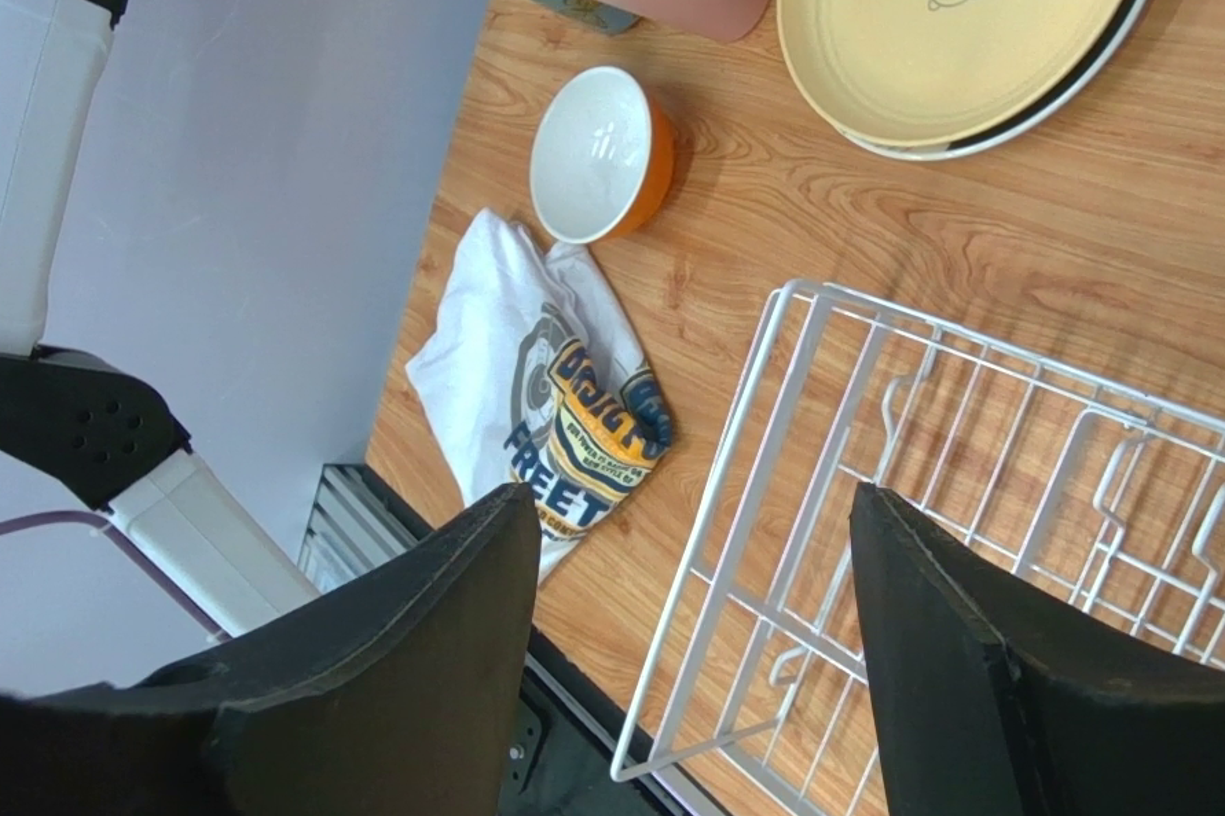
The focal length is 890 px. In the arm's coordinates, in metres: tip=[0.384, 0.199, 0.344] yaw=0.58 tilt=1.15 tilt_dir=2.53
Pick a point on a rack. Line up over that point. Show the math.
Rack: pixel (1178, 521)
Spot straight below the gripper: (1158, 503)
Error right in the image: about 0.008 m
Error up in the image: about -0.008 m
Image right, in the arm's axes = (cos(yaw), sin(yaw)) = (cos(0.58), sin(0.58)) = (0.836, 0.548)
Image up, in the arm's axes = (-sin(yaw), cos(yaw)) = (-0.548, 0.836)
Move = error right * image right + error up * image up = 0.008 * (0.836, 0.548) + (-0.008) * (-0.548, 0.836) = (0.011, -0.002) m
Goal = tip + move = (0.384, 0.199) + (0.011, -0.002) = (0.395, 0.197) m
Distance to move = sqrt(0.011^2 + (-0.002)^2) = 0.011 m
Lined up before moving (within 0.02 m)? 0.011 < 0.02, so yes
